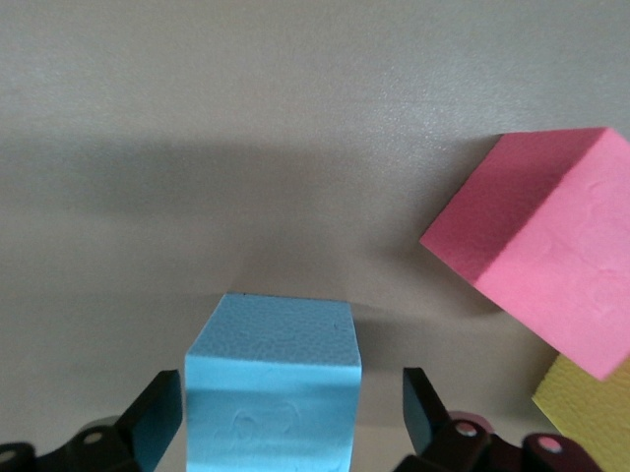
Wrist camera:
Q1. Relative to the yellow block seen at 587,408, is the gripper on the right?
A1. No.

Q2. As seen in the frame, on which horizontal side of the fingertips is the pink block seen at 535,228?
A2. right

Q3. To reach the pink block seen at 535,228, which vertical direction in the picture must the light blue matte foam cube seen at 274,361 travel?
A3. up

